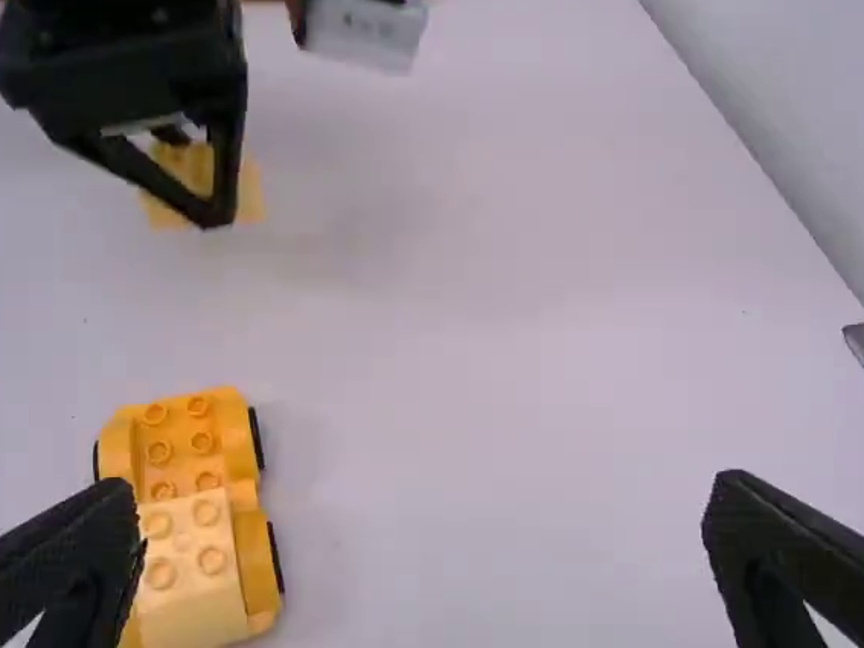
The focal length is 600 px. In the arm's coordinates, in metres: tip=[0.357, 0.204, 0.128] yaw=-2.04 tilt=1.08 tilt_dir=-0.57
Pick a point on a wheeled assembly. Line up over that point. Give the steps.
Wheeled assembly: at (203, 526)
Going straight down, the gripper lands at: (351, 629)
Gap right in the image: about -0.056 m
Gap up in the image: about 0.026 m
Image right, in the arm's axes = (cos(yaw), sin(yaw)) = (cos(-2.04), sin(-2.04)) = (-0.452, -0.892)
Image up, in the arm's axes = (-sin(yaw), cos(yaw)) = (0.892, -0.452)
Move = gap right * image right + gap up * image up = -0.056 * (-0.452, -0.892) + 0.026 * (0.892, -0.452) = (0.049, 0.038) m
New position = tip + move = (0.357, 0.204) + (0.049, 0.038) = (0.406, 0.242) m
Distance to move = sqrt(0.049^2 + 0.038^2) = 0.062 m
Lined up already (within 0.02 m)? 0.062 >= 0.02, so no
